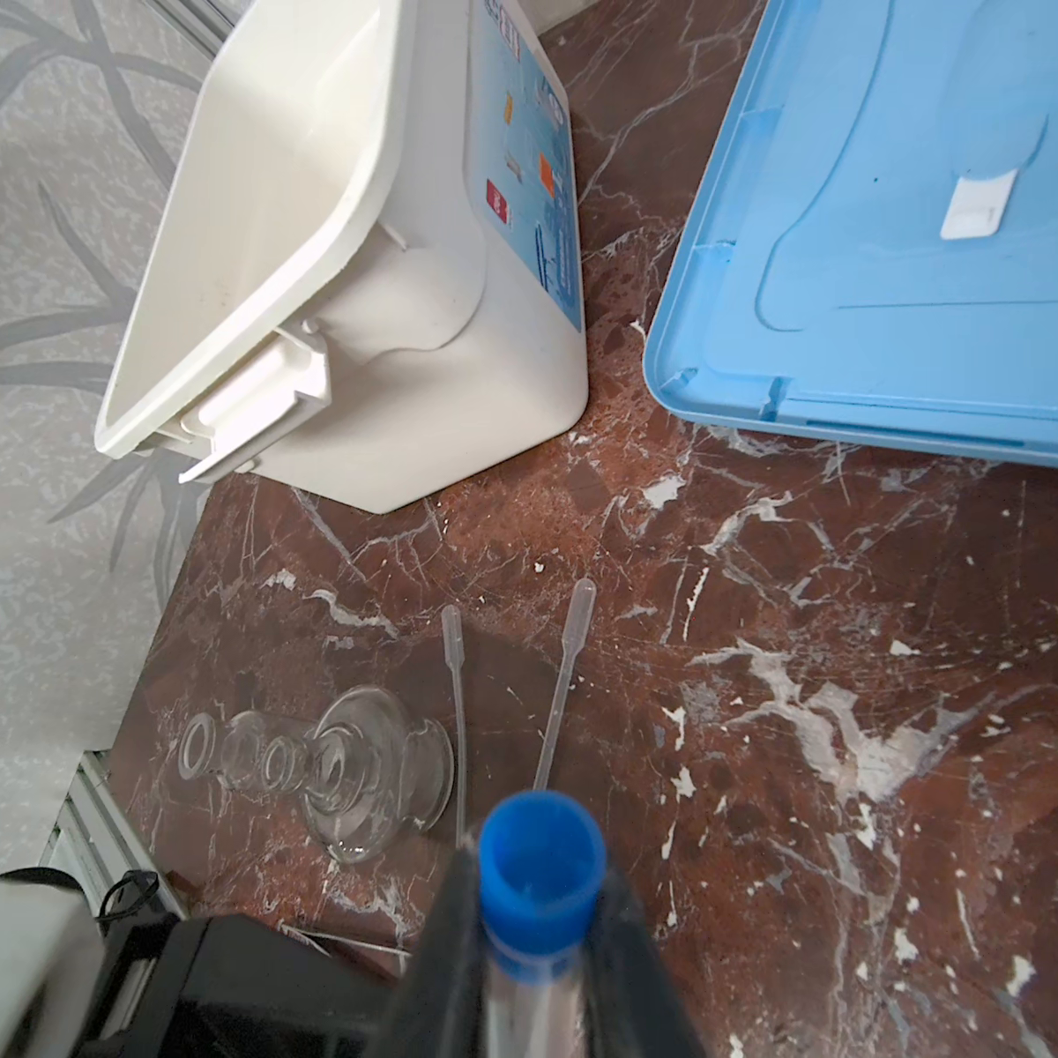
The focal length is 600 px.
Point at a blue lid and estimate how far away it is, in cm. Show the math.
Pixel: (539, 846)
Edges: (480, 873), (604, 873)
Apparent span = 604 − 480 = 124 px
Physical span ≈ 1.6 cm
Distance from the camera = focal length × physical span ÷ apparent span = 600 × 1.6 ÷ 124 = 7.7 cm
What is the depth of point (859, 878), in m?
0.199
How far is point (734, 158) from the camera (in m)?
0.314
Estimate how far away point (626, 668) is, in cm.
27.6
